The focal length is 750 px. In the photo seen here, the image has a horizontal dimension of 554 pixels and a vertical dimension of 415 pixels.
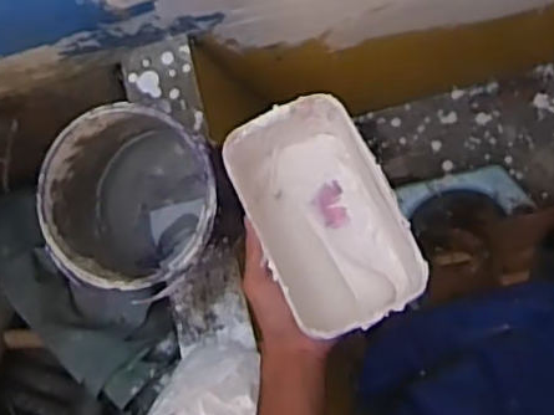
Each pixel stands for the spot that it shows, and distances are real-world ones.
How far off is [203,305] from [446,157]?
86.6cm

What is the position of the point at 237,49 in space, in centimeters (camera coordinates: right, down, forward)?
(-5.4, -21.7, 102.7)

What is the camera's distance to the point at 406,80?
164.1cm

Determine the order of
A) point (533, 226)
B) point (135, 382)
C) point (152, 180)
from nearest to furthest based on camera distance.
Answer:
point (152, 180)
point (135, 382)
point (533, 226)

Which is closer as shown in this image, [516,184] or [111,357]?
[111,357]

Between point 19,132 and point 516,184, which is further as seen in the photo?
point 516,184

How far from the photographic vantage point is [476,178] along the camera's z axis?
161.3 cm

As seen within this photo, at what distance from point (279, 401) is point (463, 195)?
1092 mm

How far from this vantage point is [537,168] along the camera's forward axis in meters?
1.581

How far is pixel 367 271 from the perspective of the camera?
652 millimetres

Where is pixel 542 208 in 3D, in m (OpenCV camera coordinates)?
(0.561, 0.001, 1.571)

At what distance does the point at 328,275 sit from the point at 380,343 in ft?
0.501

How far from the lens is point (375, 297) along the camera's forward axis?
0.642 metres

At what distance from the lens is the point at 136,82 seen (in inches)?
38.15

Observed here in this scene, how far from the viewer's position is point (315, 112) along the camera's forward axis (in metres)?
0.649

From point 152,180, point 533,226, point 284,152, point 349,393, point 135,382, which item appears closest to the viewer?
point 284,152

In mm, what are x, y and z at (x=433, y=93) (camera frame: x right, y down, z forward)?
(349, -253, 1656)

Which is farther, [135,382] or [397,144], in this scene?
[397,144]

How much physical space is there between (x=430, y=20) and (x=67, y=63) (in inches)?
20.58

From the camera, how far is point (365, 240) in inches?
25.97

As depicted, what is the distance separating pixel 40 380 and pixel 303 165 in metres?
0.946

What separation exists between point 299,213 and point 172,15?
0.351 meters

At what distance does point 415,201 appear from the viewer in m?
1.616
